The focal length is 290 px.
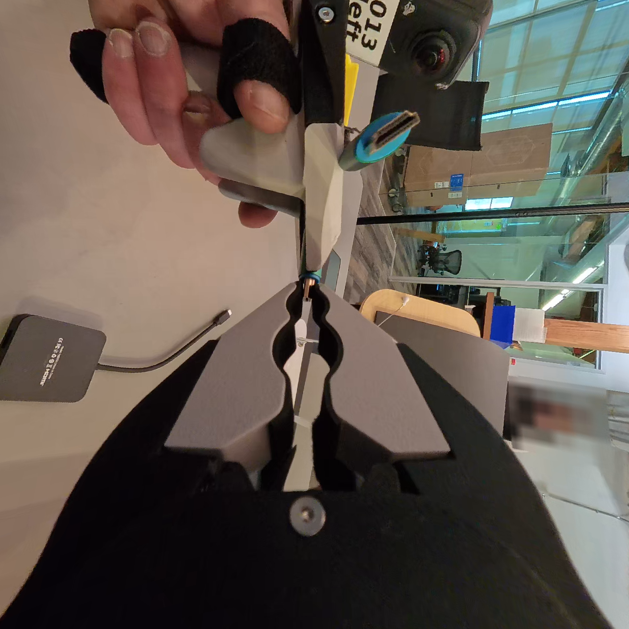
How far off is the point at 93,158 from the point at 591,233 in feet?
18.619

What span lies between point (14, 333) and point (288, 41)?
0.248 m

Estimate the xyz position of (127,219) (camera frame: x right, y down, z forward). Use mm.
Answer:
(-177, -90, 270)

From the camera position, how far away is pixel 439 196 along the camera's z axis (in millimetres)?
3717

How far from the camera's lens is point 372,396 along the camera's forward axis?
77 millimetres

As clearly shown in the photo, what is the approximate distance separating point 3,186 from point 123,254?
88mm

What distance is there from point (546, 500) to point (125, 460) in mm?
5050

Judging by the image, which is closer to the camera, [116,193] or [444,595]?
[444,595]

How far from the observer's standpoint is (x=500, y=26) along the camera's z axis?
13.593 ft

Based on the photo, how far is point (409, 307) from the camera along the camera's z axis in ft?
1.549

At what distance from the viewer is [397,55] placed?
0.174 metres

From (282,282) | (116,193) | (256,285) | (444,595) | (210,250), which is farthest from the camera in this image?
(282,282)

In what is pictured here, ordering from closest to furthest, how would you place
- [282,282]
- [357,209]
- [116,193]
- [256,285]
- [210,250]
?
1. [116,193]
2. [210,250]
3. [256,285]
4. [282,282]
5. [357,209]

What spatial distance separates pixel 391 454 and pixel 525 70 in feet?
22.191

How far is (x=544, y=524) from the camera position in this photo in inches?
2.11

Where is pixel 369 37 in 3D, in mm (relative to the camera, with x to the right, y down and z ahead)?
(31, -159, 170)

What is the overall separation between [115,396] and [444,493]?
31.1 centimetres

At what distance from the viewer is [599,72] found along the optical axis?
174.75 inches

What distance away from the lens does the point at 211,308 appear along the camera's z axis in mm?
376

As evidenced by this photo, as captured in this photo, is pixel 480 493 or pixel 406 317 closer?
pixel 480 493

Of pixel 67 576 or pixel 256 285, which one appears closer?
pixel 67 576

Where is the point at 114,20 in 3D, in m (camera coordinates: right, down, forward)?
(-0.091, -0.133, 0.130)

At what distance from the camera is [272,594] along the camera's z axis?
0.041 m
